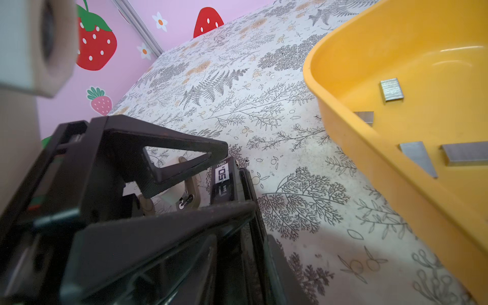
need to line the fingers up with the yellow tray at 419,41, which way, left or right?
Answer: right
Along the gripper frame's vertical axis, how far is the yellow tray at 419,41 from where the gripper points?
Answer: up by 9.9 centimetres
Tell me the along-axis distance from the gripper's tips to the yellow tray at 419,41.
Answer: 11.4 centimetres
